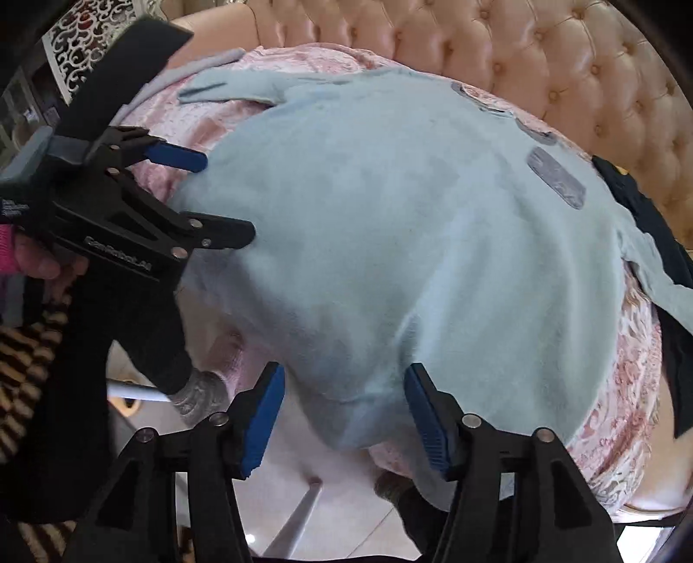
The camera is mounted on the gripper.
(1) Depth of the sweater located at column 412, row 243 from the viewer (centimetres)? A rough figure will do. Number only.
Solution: 15
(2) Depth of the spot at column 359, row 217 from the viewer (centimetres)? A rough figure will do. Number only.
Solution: 16
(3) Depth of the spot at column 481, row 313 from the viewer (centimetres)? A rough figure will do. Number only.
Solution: 13
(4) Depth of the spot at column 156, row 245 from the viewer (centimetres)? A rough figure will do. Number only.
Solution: 9
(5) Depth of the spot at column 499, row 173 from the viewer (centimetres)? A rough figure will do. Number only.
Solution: 17
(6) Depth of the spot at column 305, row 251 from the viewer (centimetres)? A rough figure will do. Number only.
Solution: 16
